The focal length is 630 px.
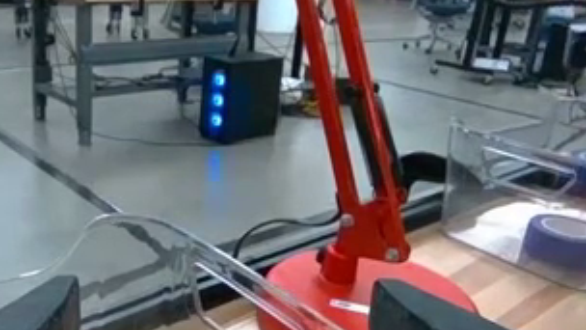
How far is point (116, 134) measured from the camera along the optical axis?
3.602m

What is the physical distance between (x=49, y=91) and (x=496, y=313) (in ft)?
11.459

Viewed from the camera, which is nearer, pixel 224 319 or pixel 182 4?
pixel 224 319

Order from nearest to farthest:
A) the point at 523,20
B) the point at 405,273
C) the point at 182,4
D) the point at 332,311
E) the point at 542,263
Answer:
the point at 332,311
the point at 405,273
the point at 542,263
the point at 182,4
the point at 523,20

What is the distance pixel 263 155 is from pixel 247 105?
1.135 feet

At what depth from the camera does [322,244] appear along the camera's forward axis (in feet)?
1.734

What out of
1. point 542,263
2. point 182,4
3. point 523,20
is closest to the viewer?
point 542,263

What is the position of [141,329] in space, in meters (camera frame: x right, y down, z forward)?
(-0.099, 0.107, 0.394)

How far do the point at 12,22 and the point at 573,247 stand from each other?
199.76 inches

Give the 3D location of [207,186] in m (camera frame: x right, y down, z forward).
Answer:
(-0.422, 0.104, 3.021)

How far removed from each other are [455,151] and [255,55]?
127.14 inches

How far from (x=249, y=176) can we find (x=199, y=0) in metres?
0.967

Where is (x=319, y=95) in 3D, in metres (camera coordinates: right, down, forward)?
(0.015, -0.044, 0.420)

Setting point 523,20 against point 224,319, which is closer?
point 224,319

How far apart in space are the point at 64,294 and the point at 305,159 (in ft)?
11.412

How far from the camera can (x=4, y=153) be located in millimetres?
3198

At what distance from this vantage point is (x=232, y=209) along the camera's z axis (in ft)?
9.239

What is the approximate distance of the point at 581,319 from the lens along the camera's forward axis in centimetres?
49.3

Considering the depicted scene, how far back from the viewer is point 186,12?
140.45 inches

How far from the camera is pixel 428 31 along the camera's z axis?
16.782 ft

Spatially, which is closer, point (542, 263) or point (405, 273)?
point (405, 273)

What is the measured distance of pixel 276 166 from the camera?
3.401m

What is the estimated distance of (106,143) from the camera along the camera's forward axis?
3435 millimetres
